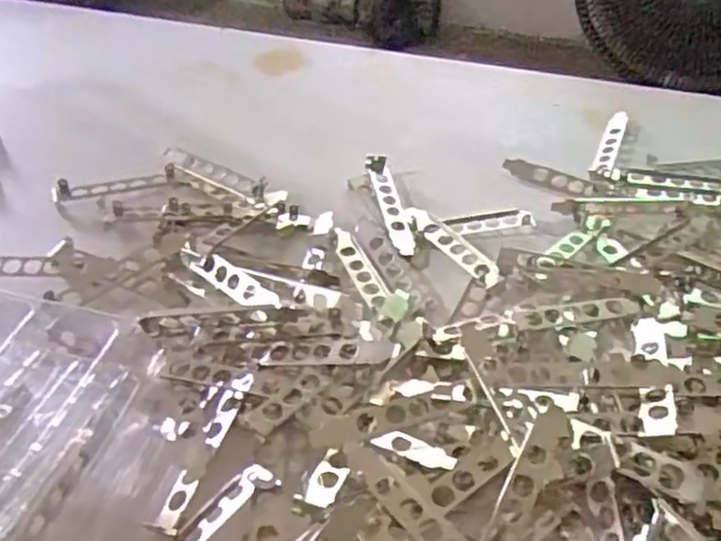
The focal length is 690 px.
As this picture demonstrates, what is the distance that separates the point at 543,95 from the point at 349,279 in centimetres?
36.9

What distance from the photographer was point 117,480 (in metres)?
0.399

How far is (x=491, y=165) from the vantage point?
659mm

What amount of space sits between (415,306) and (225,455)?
0.560 ft

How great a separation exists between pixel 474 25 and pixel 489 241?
2.386 metres

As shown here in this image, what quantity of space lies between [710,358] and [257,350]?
1.001 feet

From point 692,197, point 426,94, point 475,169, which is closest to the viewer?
point 692,197

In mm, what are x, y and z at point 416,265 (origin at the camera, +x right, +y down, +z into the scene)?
(47, -4, 566)

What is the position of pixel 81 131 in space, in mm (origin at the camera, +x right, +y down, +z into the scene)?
(-282, -141, 722)

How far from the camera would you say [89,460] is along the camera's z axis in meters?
0.388

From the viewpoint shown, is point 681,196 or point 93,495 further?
point 681,196

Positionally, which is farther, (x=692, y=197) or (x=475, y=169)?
(x=475, y=169)

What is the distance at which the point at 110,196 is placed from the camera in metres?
0.621

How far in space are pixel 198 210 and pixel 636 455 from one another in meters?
0.405

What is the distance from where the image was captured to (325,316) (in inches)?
19.04

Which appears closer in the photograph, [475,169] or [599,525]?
[599,525]

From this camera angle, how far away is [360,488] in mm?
389

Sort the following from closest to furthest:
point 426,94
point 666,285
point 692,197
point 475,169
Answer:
1. point 666,285
2. point 692,197
3. point 475,169
4. point 426,94

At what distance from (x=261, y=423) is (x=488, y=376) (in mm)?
144

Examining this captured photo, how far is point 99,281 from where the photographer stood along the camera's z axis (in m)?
0.550

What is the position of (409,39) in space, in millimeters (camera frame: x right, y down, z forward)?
(200, -946, 2826)

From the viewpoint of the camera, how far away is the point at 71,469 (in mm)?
379

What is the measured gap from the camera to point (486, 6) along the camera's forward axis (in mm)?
2680
